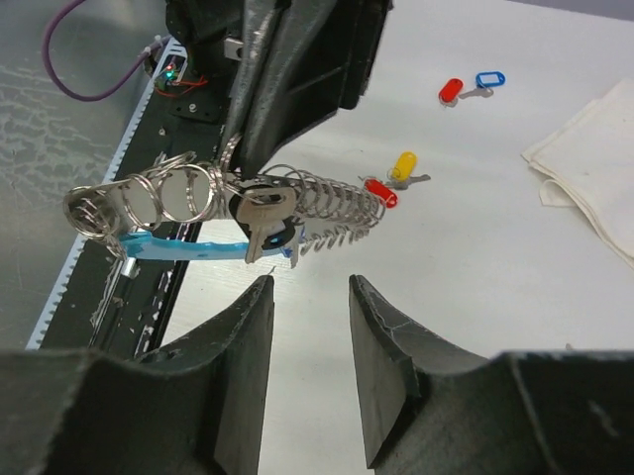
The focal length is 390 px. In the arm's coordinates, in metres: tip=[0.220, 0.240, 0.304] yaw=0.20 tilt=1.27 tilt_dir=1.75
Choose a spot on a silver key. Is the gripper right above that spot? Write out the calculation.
Silver key: pixel (263, 218)
Spot straight below the gripper: (300, 353)
Error right in the picture: about -0.021 m
Error up in the picture: about 0.029 m
Picture right, in the arm's axes = (cos(yaw), sin(yaw)) = (cos(0.20), sin(0.20)) = (0.980, 0.199)
Picture up, in the arm's axes = (-sin(yaw), cos(yaw)) = (-0.199, 0.980)
Move = error right * picture right + error up * picture up = -0.021 * (0.980, 0.199) + 0.029 * (-0.199, 0.980) = (-0.026, 0.024) m
New position = tip + move = (0.220, 0.240) + (-0.026, 0.024) = (0.194, 0.264) m
Length of the move = sqrt((-0.026)^2 + 0.024^2) = 0.035 m
Lined up (within 0.02 m)? 0.035 >= 0.02, so no
